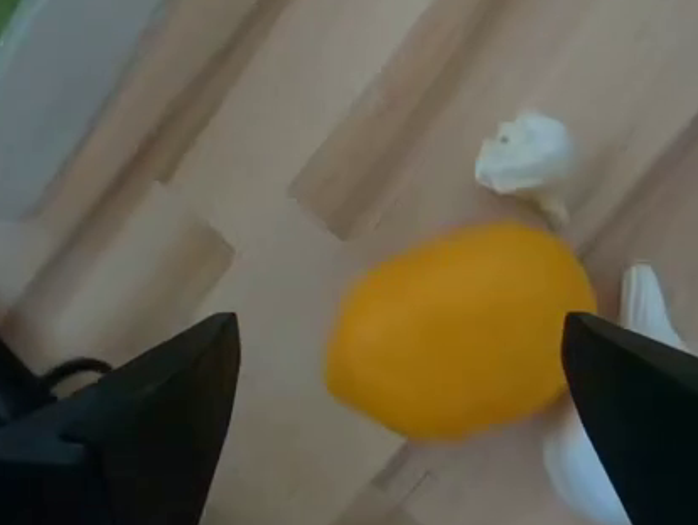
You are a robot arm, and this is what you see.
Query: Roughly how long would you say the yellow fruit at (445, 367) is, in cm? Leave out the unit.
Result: 8.0
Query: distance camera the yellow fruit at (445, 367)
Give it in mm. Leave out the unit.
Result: 146
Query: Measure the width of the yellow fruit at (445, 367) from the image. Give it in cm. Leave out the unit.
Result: 5.3
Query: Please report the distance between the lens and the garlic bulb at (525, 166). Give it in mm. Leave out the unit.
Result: 161
